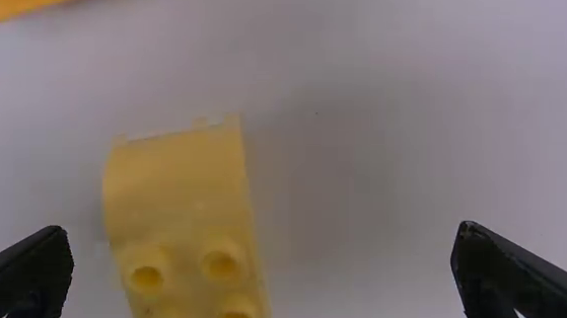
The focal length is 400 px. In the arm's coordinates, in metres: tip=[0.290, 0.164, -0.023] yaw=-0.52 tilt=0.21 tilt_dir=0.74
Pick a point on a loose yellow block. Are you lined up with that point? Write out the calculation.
Loose yellow block: at (181, 203)
Going straight down, the gripper lands at: (260, 246)
Error right in the picture ≈ -0.018 m
Error up in the picture ≈ 0.016 m
Picture right, in the arm's axes = (cos(yaw), sin(yaw)) = (cos(-0.52), sin(-0.52)) = (0.868, -0.497)
Picture up, in the arm's axes = (-sin(yaw), cos(yaw)) = (0.497, 0.868)
Move = error right × picture right + error up × picture up = -0.018 × (0.868, -0.497) + 0.016 × (0.497, 0.868) = (-0.008, 0.023) m
Target = tip + move = (0.290, 0.164) + (-0.008, 0.023) = (0.282, 0.187) m
Length of the move = √((-0.008)² + 0.023²) = 0.024 m
Lined up (within 0.02 m)? 0.024 ≥ 0.02, so no
